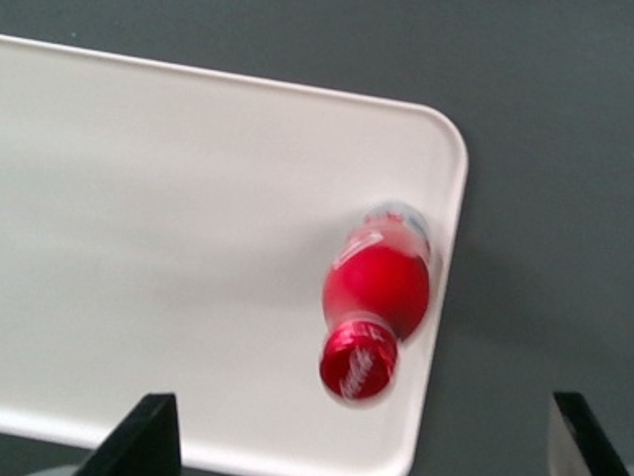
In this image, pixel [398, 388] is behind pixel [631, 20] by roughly 0.078 m.
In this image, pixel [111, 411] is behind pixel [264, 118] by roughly 0.067 m.
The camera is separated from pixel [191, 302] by 0.435 m.
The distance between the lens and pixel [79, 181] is 0.426 m.
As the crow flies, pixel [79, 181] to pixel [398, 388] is 0.250 m.
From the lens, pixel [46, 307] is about 0.452 m away.
